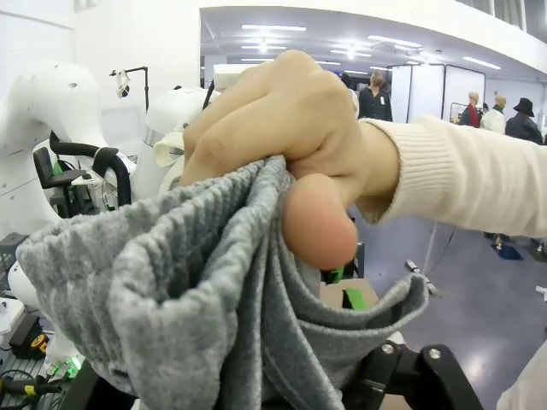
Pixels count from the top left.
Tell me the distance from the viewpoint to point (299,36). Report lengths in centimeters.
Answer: 501.0 cm
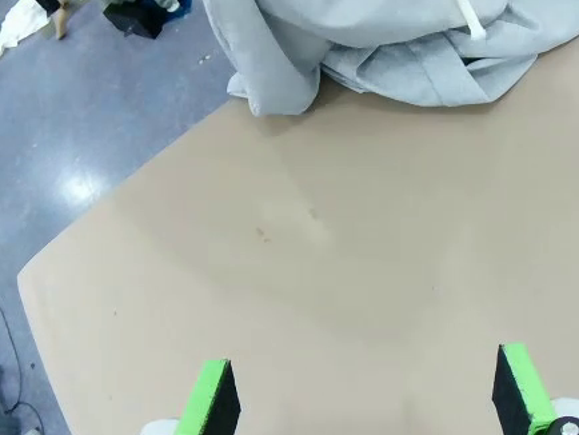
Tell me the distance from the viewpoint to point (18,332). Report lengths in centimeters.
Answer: 158.9 cm
